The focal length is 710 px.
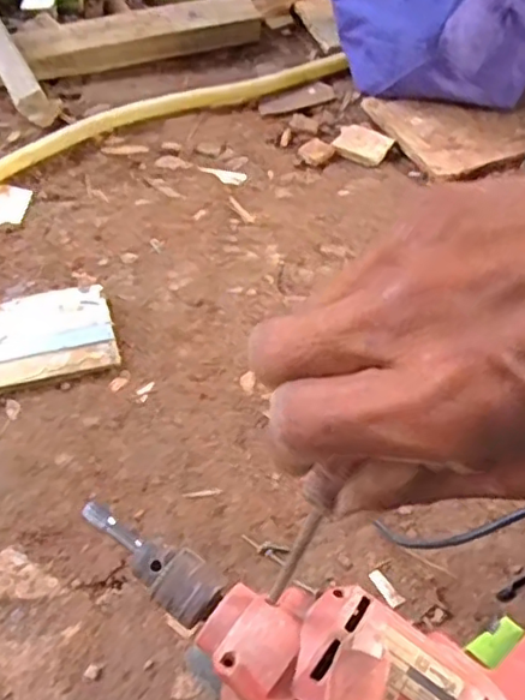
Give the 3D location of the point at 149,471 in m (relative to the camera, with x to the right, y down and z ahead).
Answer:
(-0.094, 0.101, 0.587)

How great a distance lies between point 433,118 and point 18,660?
74.5cm

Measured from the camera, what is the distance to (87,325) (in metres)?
0.663

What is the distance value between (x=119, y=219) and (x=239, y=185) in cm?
14.6

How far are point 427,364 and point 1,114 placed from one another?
85.6 centimetres

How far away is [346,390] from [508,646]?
0.264 m

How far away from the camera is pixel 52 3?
972mm

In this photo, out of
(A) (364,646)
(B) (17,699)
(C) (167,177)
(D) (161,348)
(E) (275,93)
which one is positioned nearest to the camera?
(A) (364,646)

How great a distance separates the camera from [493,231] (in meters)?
0.172

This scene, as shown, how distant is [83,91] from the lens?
3.025 ft

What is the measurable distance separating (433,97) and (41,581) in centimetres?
71.6

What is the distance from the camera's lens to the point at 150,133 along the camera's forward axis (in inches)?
34.26

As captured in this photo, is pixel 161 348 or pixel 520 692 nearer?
pixel 520 692

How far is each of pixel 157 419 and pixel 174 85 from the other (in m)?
0.526

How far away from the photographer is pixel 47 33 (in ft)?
3.053

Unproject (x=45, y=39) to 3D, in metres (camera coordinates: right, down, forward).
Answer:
(-0.275, -0.392, 0.926)

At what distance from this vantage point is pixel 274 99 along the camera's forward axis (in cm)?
93.7

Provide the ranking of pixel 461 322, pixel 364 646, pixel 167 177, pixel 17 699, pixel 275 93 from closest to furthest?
pixel 461 322 < pixel 364 646 < pixel 17 699 < pixel 167 177 < pixel 275 93

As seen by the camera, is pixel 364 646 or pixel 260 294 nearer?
pixel 364 646

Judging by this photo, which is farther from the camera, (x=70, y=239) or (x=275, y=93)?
(x=275, y=93)

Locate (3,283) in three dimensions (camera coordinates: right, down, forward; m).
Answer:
(-0.263, -0.066, 0.725)

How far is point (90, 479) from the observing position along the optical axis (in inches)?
23.28

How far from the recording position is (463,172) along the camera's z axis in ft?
2.762
